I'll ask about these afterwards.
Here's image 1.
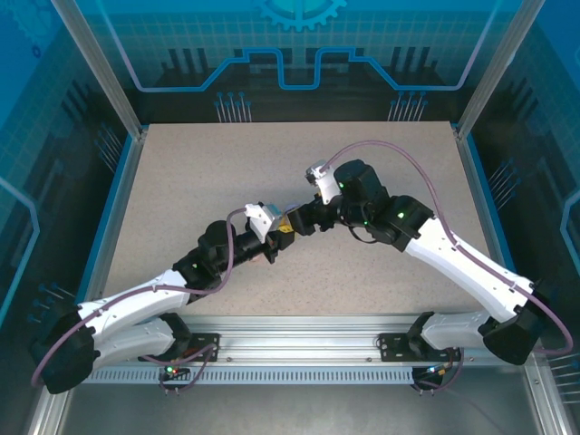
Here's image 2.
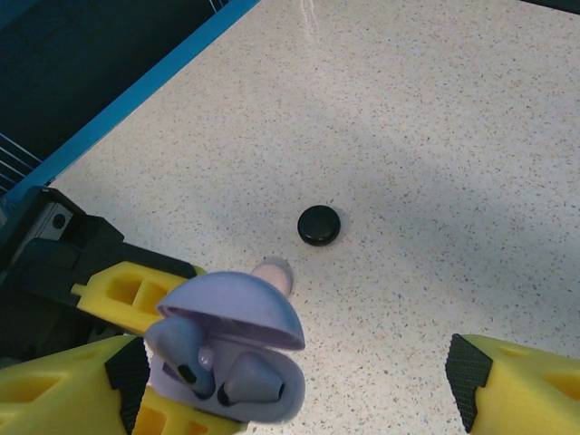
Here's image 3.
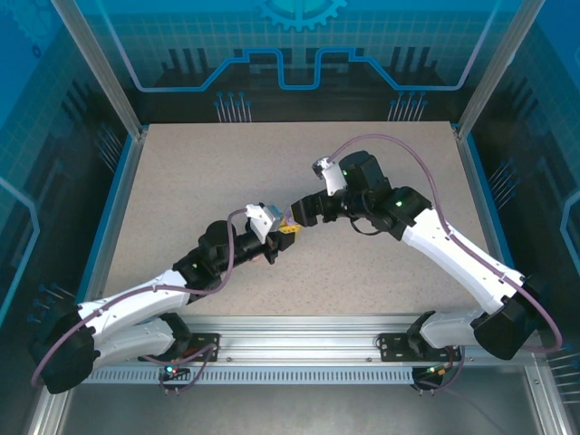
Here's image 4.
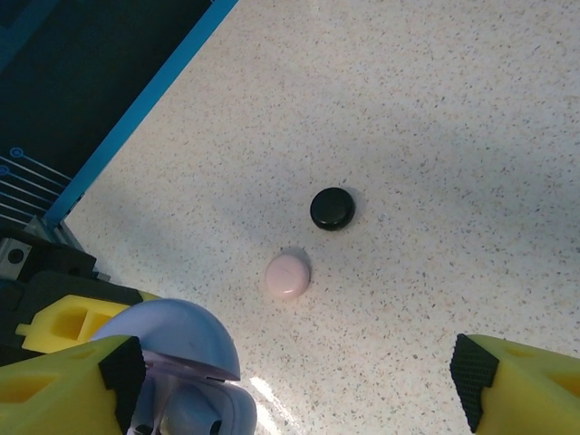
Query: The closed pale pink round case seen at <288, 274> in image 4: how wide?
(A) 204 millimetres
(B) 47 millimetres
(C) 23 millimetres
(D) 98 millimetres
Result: B
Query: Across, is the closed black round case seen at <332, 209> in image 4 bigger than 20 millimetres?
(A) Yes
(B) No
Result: A
